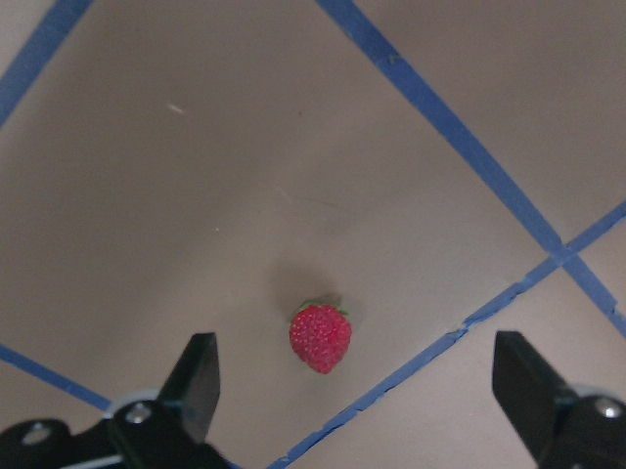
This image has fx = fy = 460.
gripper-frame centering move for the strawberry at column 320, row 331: 1.3 centimetres to the left, 2.0 centimetres down
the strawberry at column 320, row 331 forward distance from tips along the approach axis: 5.6 centimetres
